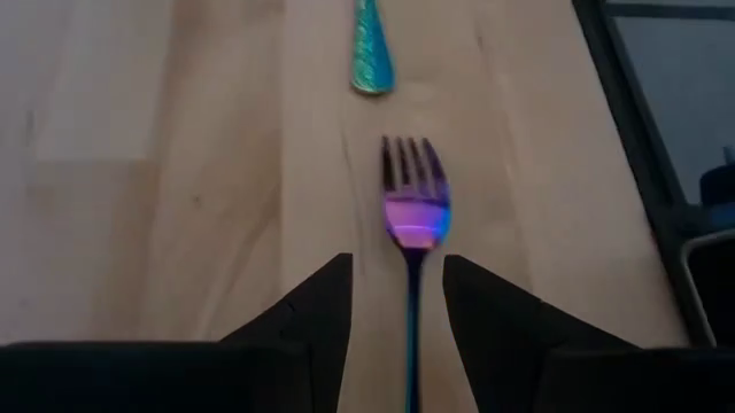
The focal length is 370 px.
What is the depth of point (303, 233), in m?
0.139
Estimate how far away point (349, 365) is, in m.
0.125
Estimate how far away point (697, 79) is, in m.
0.185
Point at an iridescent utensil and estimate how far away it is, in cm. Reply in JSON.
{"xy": [373, 78], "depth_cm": 16.5}
